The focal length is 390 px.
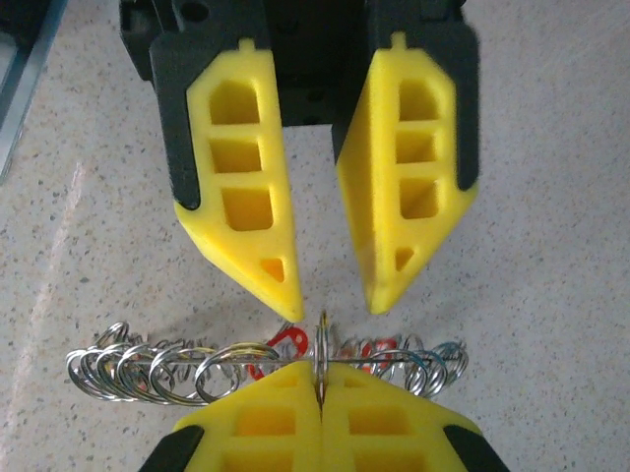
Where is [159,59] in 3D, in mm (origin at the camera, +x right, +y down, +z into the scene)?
(-34, -39, 82)

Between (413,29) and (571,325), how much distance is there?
353 mm

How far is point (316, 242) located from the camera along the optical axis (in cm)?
29.9

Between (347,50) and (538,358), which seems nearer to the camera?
(347,50)

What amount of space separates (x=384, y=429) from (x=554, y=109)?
463 mm

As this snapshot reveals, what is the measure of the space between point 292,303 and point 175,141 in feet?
0.145

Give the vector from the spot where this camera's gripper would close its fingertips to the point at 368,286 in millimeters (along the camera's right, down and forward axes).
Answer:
(12, -22, 9)

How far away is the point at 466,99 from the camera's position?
9.2 cm

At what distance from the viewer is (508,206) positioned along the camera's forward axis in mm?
363

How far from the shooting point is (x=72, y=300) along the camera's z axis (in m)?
0.243

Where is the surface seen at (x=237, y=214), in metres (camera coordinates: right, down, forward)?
(-0.019, -0.006, 0.091)

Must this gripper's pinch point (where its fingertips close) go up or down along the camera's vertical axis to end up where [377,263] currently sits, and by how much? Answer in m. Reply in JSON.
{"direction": "up", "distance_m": 0.029}

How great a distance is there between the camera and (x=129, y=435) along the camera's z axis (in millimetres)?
232

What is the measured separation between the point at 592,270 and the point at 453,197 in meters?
0.365

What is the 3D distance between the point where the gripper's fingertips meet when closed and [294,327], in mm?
187

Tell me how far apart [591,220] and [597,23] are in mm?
284

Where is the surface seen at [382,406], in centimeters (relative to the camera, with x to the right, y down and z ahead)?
(1.2, 3.1, 7.0)

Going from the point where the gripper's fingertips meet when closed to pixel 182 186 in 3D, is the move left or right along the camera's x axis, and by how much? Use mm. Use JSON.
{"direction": "left", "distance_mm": 31}

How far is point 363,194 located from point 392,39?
38 millimetres

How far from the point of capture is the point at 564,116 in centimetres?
42.0

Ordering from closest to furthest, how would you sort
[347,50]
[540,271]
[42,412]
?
[347,50], [42,412], [540,271]

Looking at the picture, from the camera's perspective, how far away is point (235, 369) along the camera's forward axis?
254mm

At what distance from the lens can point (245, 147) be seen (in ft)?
0.287

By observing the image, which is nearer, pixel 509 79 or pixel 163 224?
pixel 163 224

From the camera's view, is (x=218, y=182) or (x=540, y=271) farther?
(x=540, y=271)

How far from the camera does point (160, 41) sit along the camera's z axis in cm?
8.3

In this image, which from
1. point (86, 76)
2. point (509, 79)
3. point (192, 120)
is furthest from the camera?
point (509, 79)
